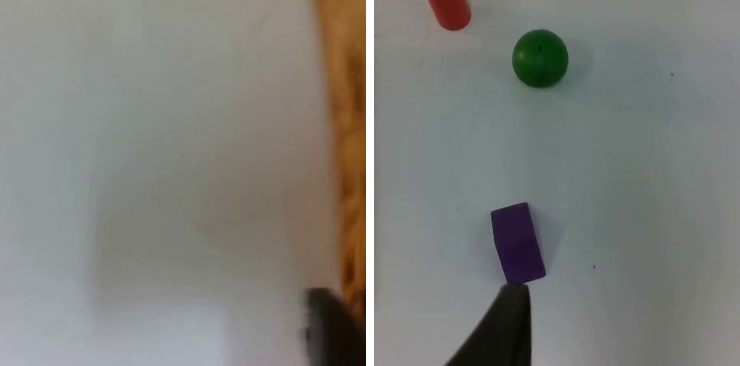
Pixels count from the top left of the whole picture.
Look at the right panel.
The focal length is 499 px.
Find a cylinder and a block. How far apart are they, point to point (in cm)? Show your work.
Cylinder: at (445, 0), depth ≈ 38.7 cm
Block: at (518, 243), depth ≈ 34.4 cm
Difference in the image plane ≈ 19.2 cm
Depth difference = 38.7 - 34.4 = 4.3 cm
Distance = √(difference in the image plane² + depth difference²) = √(19.2² + 4.3²) = 19.7 cm
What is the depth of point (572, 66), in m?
0.41
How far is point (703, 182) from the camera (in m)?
0.38
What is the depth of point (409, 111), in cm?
40.8
